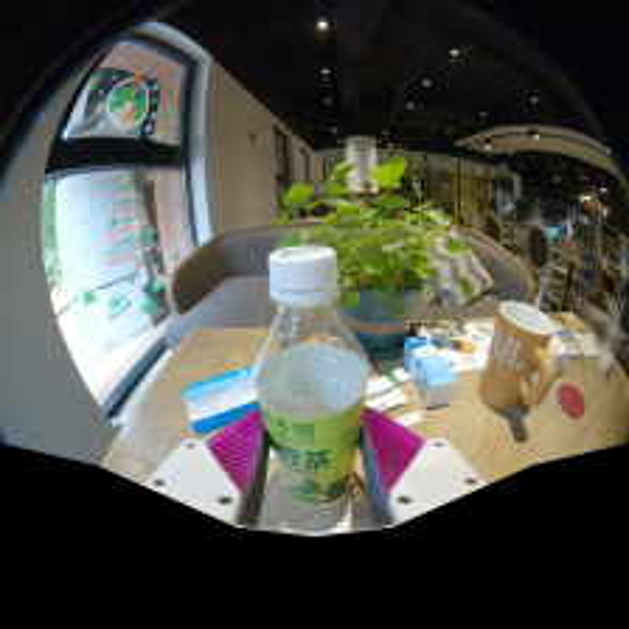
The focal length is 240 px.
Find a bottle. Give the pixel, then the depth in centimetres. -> 310,394, 9.4 cm
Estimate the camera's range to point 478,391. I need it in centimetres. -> 28.1 cm.
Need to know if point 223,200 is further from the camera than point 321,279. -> Yes.
